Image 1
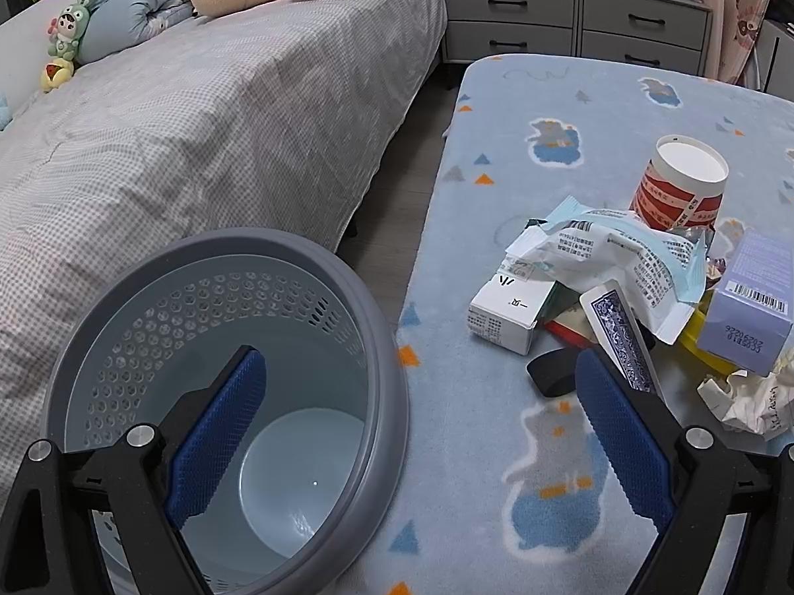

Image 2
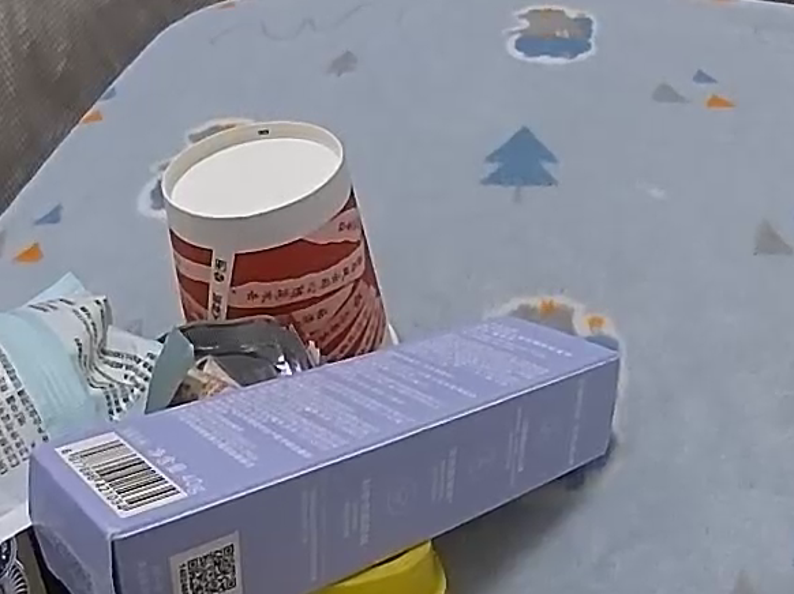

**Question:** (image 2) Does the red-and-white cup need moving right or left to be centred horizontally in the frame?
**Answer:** Right.

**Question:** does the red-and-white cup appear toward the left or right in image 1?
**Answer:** Right.

